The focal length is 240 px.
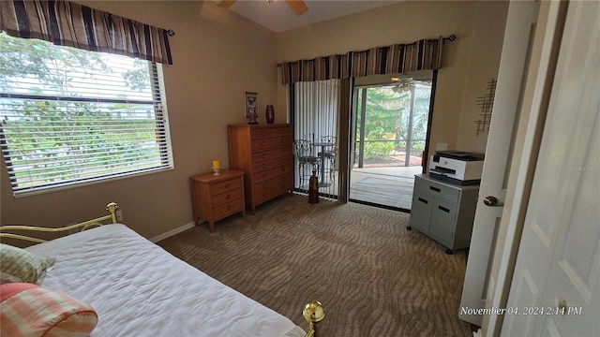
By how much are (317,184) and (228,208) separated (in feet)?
4.88

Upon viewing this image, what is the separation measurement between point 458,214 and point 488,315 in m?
1.14

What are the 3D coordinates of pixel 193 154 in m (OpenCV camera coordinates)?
(-1.34, -0.17, 2.96)

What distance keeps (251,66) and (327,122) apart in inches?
57.8

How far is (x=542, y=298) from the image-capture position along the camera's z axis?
82 centimetres

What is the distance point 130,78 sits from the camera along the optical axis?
2.35 metres

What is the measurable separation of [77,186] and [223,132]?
166 centimetres

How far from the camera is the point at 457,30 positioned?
9.02ft

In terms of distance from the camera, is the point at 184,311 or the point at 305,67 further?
the point at 305,67

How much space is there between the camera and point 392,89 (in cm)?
510

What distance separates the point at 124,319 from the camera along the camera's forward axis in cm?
93

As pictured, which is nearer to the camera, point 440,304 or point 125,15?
point 440,304

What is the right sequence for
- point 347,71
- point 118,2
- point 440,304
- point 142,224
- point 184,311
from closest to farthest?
point 184,311
point 440,304
point 118,2
point 142,224
point 347,71

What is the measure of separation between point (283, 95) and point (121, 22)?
2.41m

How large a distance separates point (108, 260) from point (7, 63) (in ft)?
5.50

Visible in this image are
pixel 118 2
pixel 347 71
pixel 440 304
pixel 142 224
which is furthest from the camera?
pixel 347 71

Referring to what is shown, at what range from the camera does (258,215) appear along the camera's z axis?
3400mm

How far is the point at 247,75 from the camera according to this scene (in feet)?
11.7

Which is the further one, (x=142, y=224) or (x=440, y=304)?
(x=142, y=224)

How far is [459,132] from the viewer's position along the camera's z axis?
9.51 ft

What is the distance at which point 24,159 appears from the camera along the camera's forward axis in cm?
182

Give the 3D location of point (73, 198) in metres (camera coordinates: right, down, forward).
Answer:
(-1.99, 0.27, 2.06)

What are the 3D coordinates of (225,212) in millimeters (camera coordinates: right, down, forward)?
(-954, 570, 3014)
